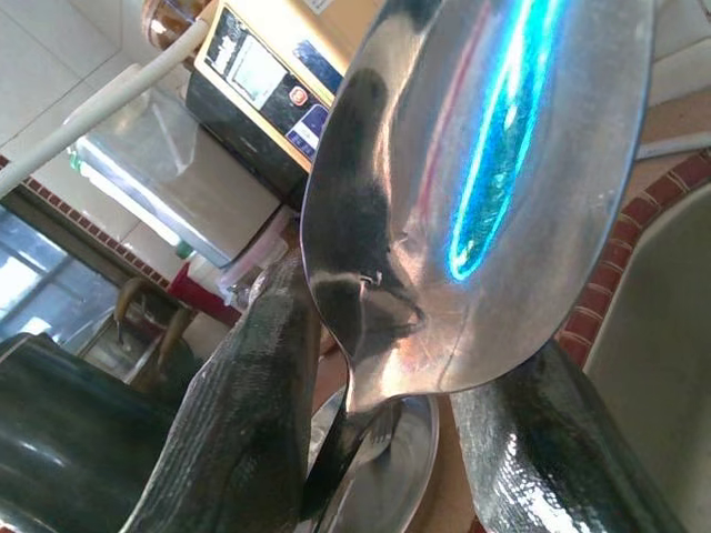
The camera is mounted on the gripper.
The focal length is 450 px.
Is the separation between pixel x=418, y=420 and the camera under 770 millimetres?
Yes

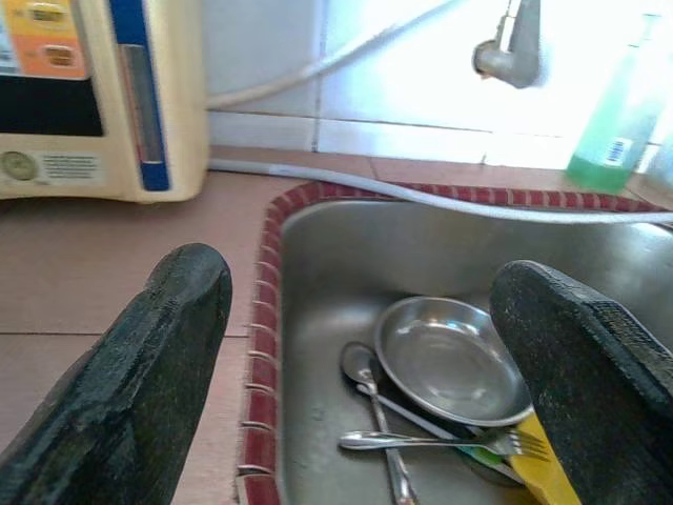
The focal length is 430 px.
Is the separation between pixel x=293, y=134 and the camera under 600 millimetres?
Yes

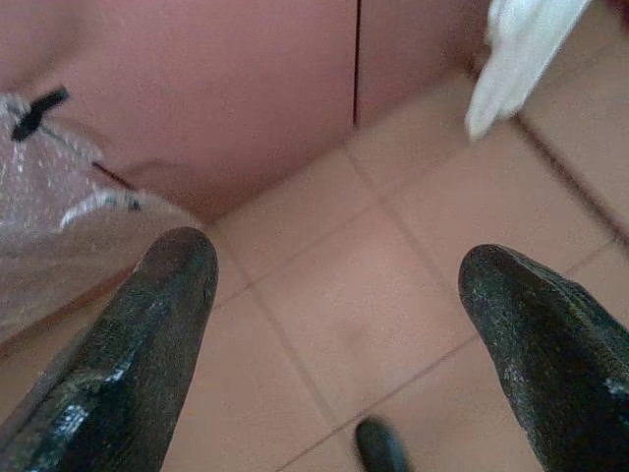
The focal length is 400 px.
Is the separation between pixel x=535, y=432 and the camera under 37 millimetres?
No

